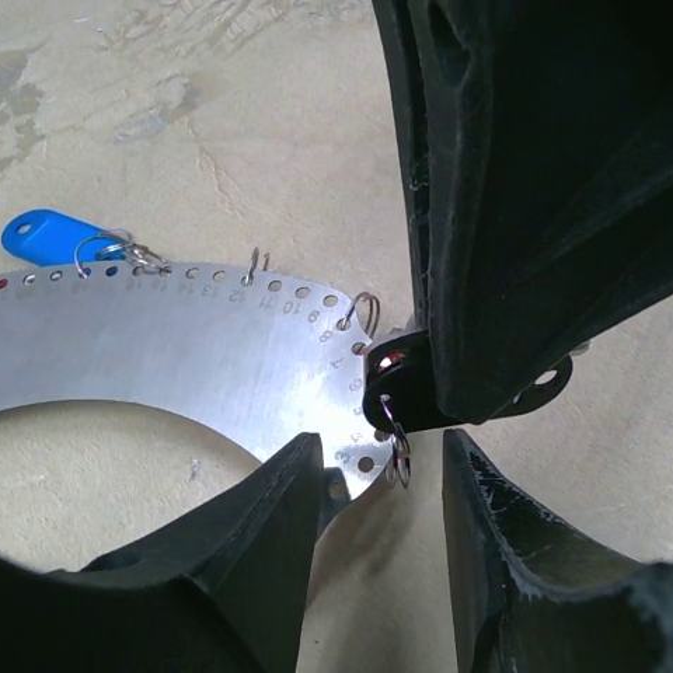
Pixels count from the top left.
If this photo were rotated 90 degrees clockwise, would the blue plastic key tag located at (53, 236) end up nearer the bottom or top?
top

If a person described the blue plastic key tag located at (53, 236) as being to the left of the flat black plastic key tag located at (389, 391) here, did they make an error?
no

